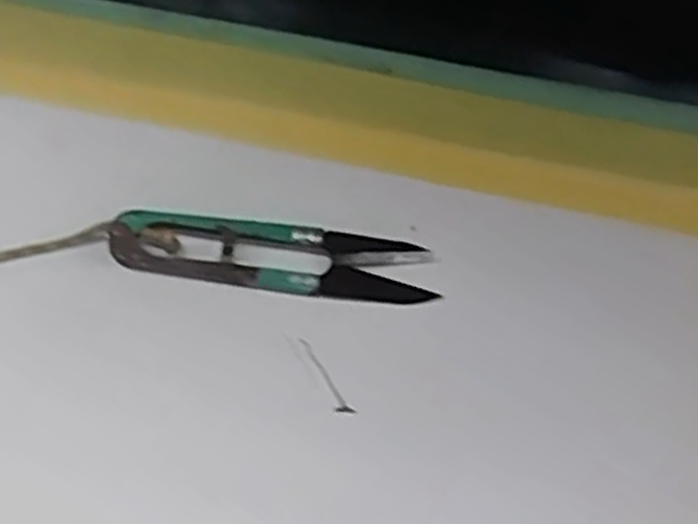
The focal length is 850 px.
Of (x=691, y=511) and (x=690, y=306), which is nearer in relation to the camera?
(x=691, y=511)

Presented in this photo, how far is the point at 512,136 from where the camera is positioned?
0.311m

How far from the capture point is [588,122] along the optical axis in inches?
12.48

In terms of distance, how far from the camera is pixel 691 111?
1.065 ft

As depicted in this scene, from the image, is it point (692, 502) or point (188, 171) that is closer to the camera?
point (692, 502)

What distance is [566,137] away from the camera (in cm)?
31.4

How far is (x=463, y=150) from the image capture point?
305mm

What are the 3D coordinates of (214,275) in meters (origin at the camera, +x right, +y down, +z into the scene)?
(-0.043, 0.004, 0.271)

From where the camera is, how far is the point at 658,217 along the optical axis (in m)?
0.304

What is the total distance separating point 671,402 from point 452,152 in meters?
0.107

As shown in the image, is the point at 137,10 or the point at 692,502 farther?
the point at 137,10

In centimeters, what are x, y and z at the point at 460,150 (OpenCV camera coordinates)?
(3.8, -3.9, 30.5)

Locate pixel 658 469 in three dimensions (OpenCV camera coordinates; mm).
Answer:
(94, 64, 274)

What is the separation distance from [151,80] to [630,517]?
8.44 inches

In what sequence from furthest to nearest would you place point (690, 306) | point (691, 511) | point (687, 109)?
point (687, 109) > point (690, 306) > point (691, 511)

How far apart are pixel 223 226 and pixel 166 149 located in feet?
0.150

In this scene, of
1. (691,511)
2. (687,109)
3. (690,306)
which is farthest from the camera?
(687,109)

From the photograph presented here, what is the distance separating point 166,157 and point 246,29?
0.193ft

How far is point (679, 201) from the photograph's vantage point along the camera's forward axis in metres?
0.306

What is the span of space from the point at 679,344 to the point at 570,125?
0.084 m

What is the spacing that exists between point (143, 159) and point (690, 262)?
0.620 feet

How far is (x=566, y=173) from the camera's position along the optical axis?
30.8 centimetres

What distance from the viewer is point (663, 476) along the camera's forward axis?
0.273 meters
